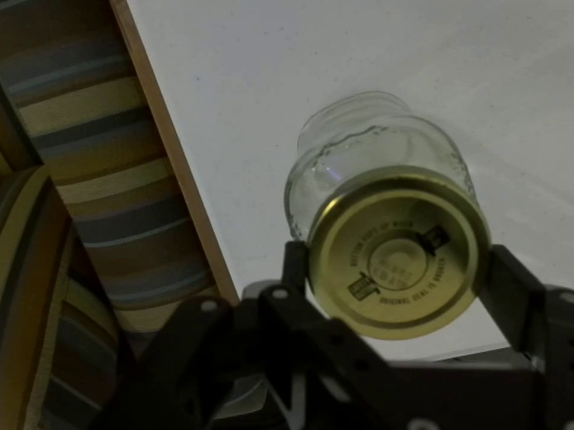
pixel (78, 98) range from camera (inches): 14
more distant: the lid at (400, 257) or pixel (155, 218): pixel (155, 218)
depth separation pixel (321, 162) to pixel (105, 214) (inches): 8
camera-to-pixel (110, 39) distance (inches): 14
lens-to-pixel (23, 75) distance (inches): 14
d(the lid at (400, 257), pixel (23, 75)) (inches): 14
